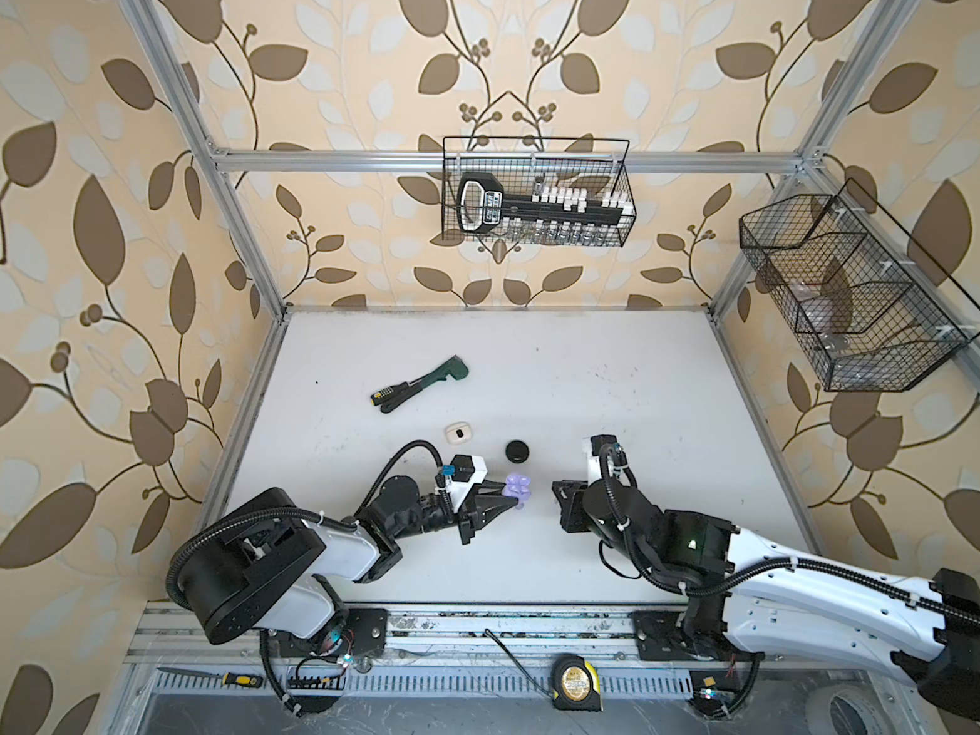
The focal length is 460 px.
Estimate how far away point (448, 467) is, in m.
0.666
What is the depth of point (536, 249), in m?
1.125
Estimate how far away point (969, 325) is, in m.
0.628
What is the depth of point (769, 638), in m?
0.583
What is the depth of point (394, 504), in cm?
64.2
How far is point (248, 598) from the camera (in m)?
0.429
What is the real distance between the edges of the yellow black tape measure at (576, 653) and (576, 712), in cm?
7.4
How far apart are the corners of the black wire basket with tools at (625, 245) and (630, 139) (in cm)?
19.9
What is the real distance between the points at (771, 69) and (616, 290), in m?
0.540
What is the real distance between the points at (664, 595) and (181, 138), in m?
1.220
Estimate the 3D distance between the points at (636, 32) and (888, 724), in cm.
112.8
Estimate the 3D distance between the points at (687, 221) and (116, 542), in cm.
124.9
